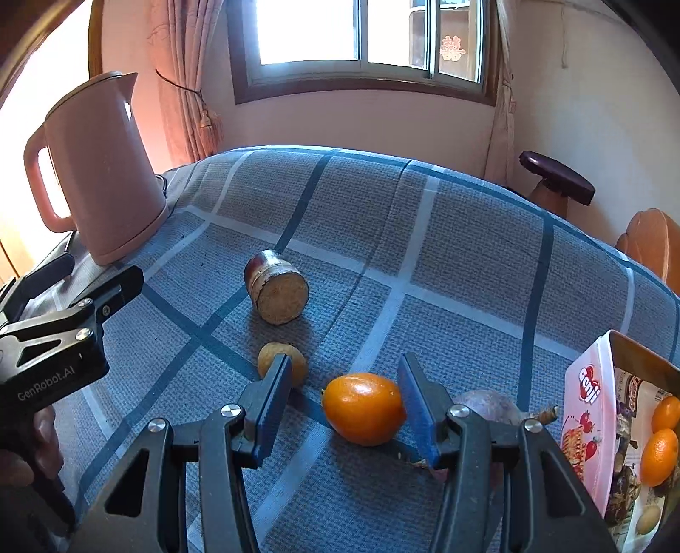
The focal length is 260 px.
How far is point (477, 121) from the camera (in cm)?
140.5
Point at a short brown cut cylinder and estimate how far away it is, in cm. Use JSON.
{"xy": [279, 293], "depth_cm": 15.6}
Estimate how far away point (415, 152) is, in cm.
134.8
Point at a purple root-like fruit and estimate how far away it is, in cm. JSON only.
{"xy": [488, 403], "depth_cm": 8.7}
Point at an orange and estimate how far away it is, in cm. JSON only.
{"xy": [361, 408], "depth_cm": 10.5}
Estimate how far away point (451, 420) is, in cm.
6.7
